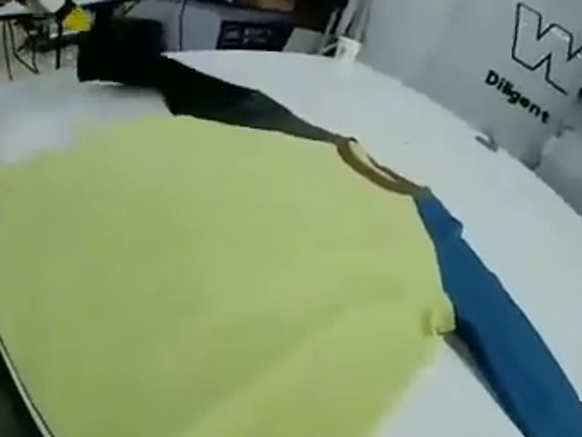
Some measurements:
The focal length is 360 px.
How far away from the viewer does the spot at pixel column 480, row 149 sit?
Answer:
74cm
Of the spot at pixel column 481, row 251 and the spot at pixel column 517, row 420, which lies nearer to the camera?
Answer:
The spot at pixel column 517, row 420
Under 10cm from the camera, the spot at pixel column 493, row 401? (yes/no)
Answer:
No
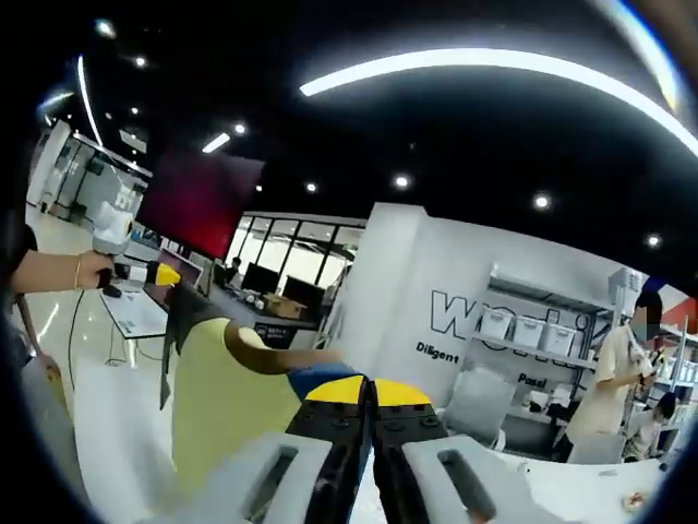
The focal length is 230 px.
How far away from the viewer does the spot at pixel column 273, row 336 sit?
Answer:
235cm
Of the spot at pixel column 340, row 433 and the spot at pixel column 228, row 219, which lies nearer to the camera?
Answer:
The spot at pixel column 340, row 433
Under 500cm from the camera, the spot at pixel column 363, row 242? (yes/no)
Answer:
Yes
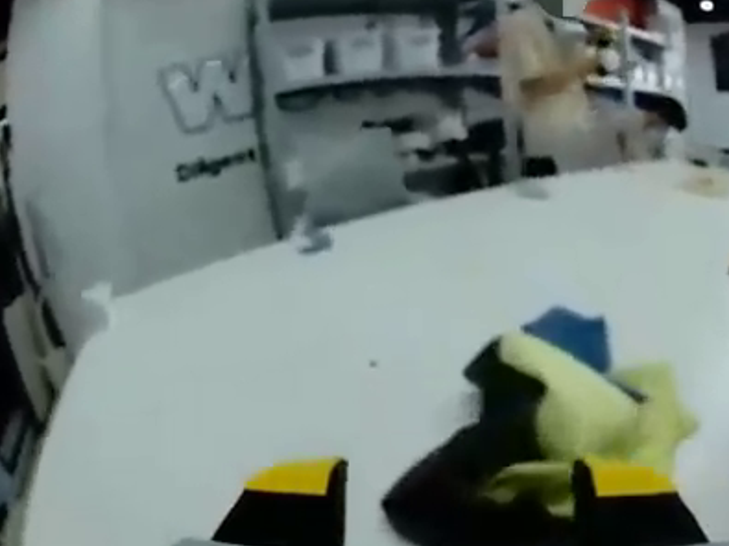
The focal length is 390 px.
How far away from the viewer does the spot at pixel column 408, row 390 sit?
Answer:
39cm
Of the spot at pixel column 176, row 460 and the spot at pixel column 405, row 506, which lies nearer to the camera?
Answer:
The spot at pixel column 405, row 506
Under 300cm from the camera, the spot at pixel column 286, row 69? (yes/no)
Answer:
Yes
